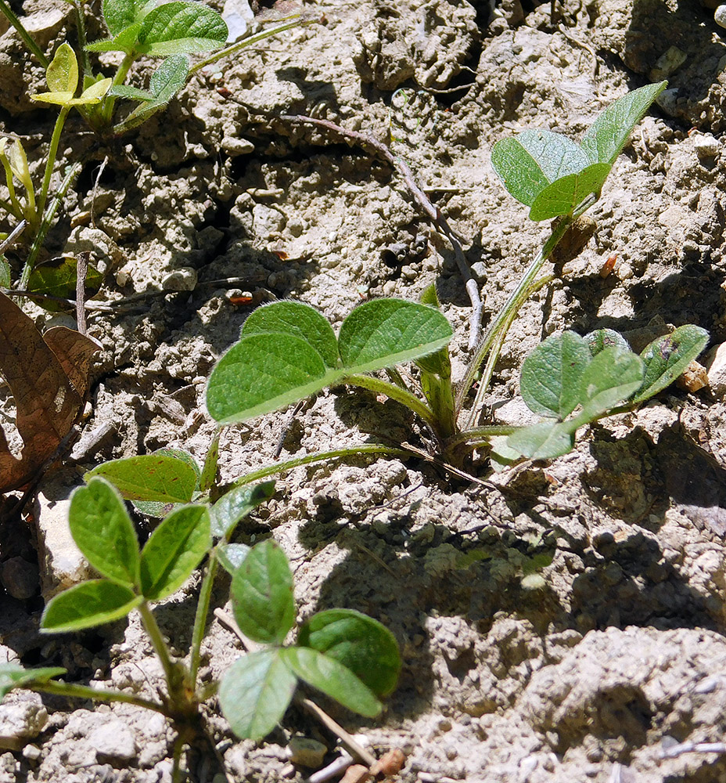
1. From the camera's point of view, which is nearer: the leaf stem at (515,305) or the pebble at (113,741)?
pebble
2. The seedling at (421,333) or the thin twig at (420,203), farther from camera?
thin twig
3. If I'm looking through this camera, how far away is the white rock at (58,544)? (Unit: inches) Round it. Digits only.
10
